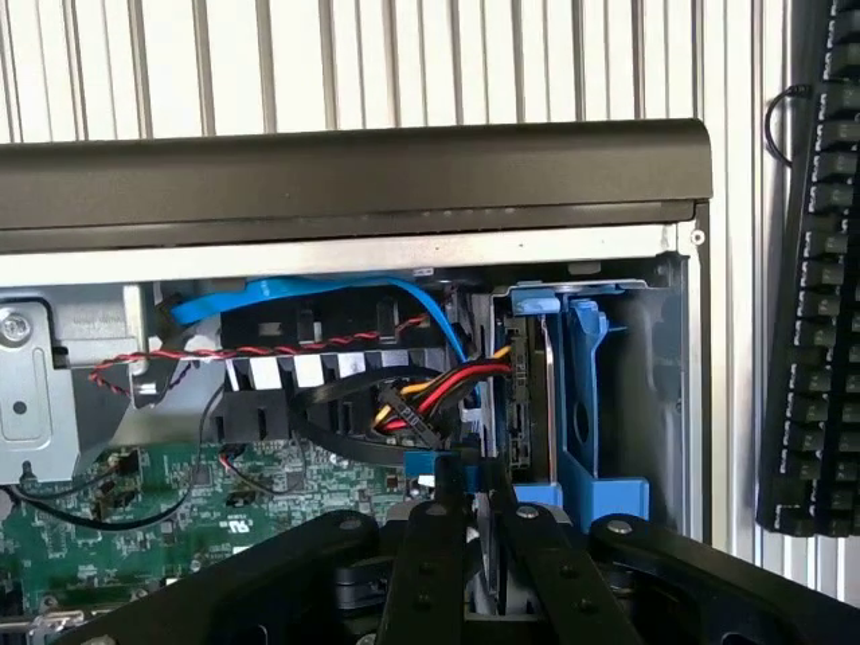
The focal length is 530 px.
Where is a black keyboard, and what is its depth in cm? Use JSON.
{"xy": [810, 437], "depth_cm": 33.5}
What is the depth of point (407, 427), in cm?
16.6
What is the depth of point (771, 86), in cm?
35.0
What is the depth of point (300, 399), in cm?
25.6
